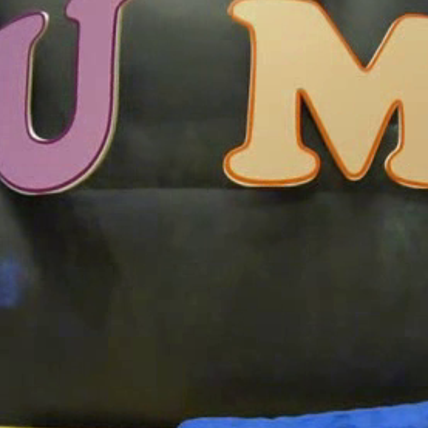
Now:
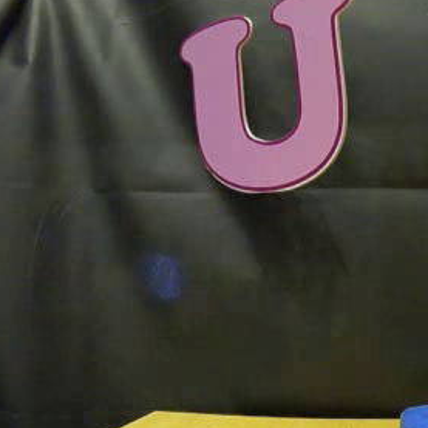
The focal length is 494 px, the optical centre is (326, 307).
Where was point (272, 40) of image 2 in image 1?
[65, 35]
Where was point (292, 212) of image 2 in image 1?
[69, 214]
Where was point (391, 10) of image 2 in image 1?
[195, 2]
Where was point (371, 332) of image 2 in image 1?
[146, 341]
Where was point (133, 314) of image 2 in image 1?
out of view
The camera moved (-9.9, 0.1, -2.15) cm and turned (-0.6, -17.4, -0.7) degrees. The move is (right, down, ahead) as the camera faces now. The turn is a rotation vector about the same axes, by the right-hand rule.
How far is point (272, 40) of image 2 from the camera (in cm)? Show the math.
Same point in image 1: (65, 35)
Lens distortion: too large to triangulate
Estimated depth ≈ 60.3 cm
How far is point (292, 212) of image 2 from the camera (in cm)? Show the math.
Same point in image 1: (69, 214)
Lens distortion: too large to triangulate
Estimated depth ≈ 64.4 cm
